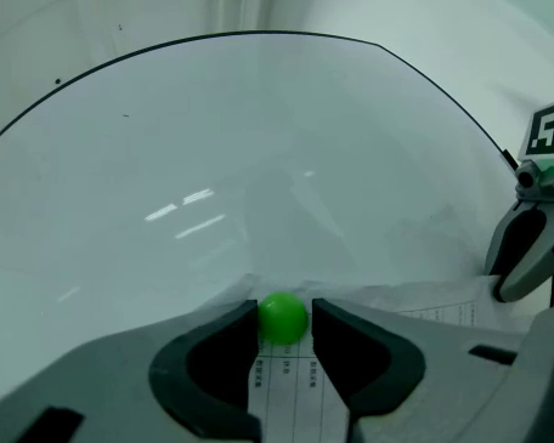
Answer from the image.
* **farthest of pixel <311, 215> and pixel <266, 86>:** pixel <266, 86>
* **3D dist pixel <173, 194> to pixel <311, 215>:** 4.2 in
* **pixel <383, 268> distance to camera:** 4.9 in
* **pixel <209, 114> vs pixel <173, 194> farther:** pixel <209, 114>
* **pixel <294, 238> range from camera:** 5.0 in
